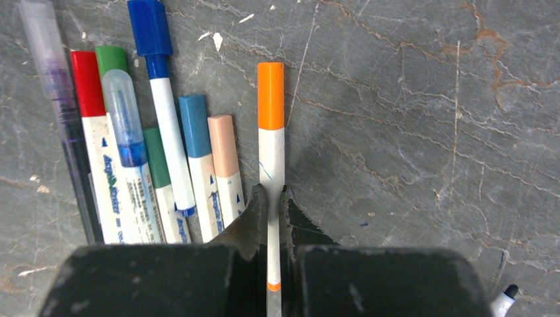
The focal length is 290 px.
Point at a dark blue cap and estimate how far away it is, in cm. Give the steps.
Position in the image: (191, 102)
Edges: (191, 95), (199, 156)
Span in the image = √((199 − 191)² + (156 − 95)²) = 62 px
Actual span ≈ 3.0 cm
Distance from the camera = focal length × actual span ÷ span in the image = 290 × 3.0 ÷ 62 = 14.0 cm
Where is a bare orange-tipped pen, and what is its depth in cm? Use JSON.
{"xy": [269, 69], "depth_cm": 12.5}
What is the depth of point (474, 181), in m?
0.15
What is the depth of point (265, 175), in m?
0.14
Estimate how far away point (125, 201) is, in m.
0.15
